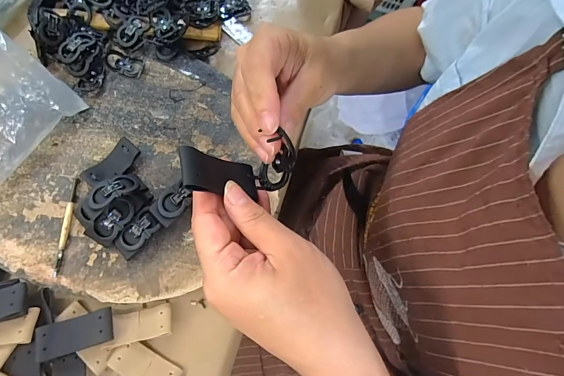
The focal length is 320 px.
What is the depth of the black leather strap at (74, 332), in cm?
27.1
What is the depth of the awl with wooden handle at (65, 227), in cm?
30.5
